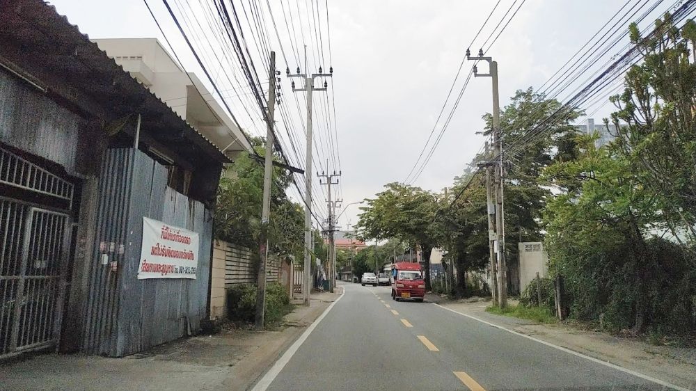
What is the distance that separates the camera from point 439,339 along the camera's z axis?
11.0 metres

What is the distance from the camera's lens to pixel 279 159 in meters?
25.5

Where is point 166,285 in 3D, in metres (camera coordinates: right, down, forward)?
(-3.39, 1.69, 9.17)

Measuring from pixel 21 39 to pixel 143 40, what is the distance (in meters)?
16.0

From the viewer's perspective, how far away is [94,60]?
21.6 ft

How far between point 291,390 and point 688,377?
5.87m

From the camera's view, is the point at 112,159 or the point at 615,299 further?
the point at 615,299

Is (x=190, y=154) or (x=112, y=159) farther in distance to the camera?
(x=190, y=154)

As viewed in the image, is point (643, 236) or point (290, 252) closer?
point (643, 236)

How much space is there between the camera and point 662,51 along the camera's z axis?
32.3 ft

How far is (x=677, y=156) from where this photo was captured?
970cm

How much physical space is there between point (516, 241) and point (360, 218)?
12665mm

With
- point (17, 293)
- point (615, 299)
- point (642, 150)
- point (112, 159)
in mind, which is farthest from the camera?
point (615, 299)

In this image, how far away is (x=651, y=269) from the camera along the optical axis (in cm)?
1190

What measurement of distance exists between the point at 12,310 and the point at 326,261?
51065 millimetres

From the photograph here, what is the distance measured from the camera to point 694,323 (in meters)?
10.7

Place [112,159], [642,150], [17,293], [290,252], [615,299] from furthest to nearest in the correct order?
[290,252]
[615,299]
[642,150]
[112,159]
[17,293]

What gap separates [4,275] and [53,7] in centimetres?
358

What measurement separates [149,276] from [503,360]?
244 inches

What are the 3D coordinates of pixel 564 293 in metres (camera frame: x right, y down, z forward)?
(6.87, 3.12, 15.52)

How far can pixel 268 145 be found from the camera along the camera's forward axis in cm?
1296

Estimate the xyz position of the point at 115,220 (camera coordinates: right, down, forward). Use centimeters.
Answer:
(-373, 41, 784)

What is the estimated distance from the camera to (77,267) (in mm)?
7719
